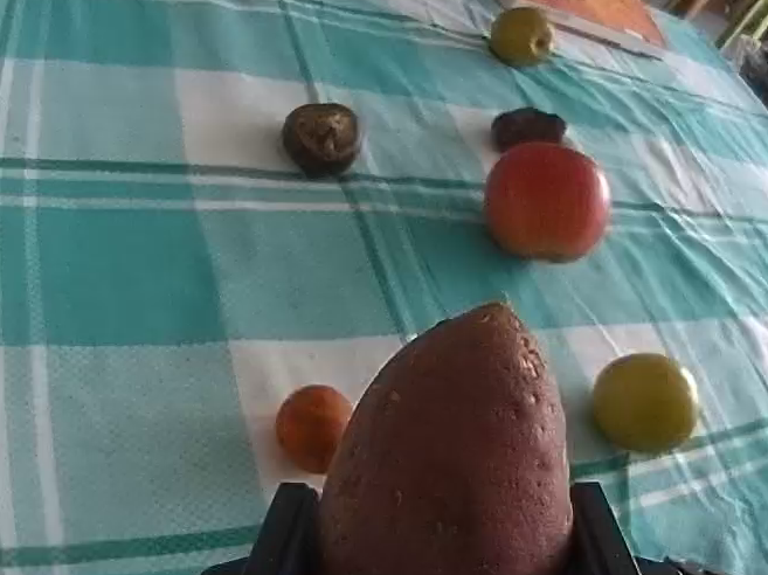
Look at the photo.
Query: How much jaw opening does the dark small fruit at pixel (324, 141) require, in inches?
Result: 1.6
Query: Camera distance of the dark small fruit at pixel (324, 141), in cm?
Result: 34.4
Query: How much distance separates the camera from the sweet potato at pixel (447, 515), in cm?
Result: 10.4
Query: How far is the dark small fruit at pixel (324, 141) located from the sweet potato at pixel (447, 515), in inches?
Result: 10.7
